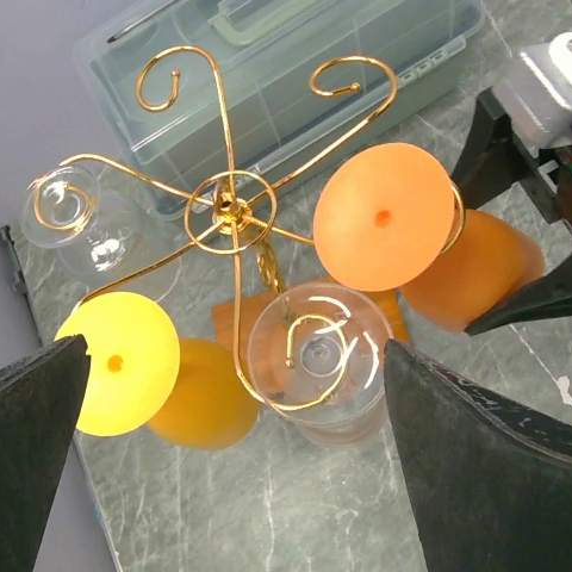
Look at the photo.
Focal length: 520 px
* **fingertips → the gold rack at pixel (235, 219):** 17 cm
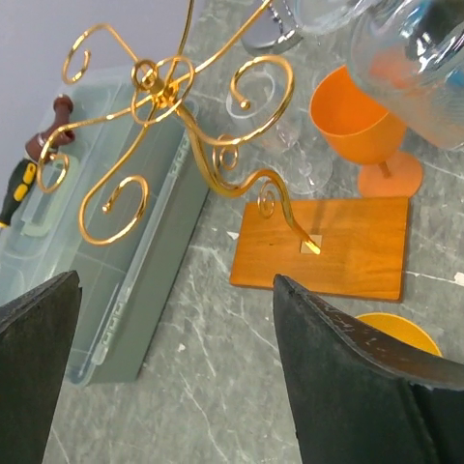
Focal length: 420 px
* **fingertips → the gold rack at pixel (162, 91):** 19 cm
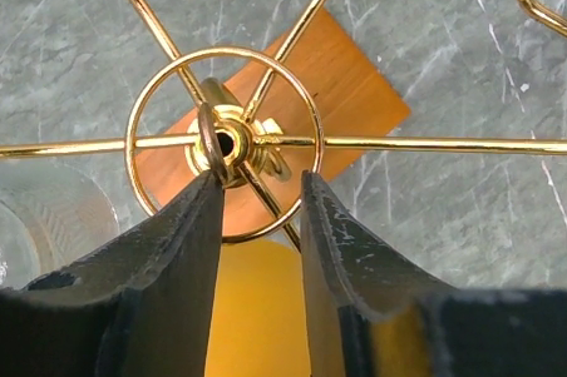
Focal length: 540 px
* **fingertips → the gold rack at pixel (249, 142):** 1 cm
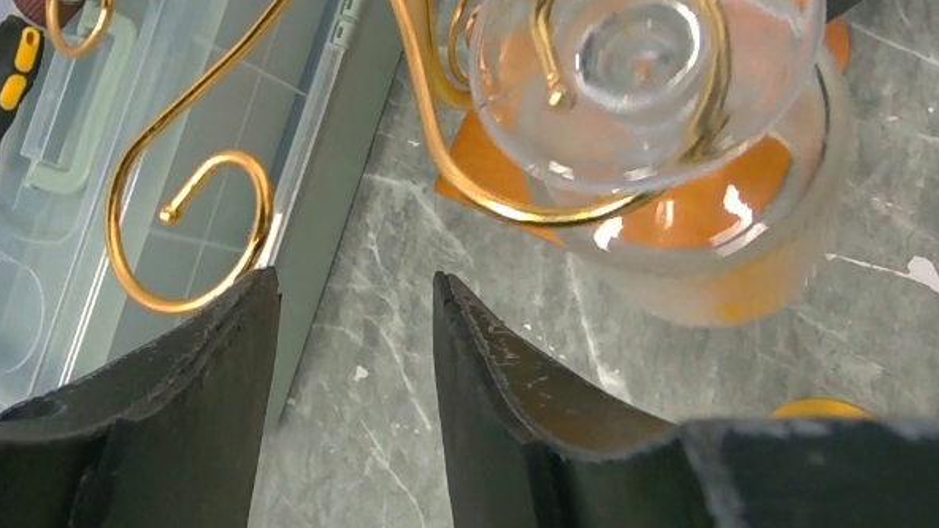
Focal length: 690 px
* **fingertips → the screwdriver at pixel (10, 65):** 38 cm
